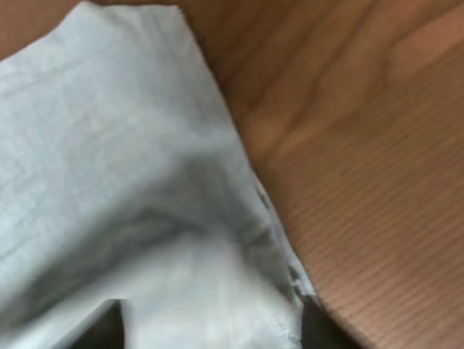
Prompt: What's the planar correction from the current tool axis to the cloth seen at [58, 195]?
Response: The gripper should go 9.1cm left and 2.6cm down.

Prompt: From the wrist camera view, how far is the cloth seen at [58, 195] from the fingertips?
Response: I'd put it at 16.3cm.

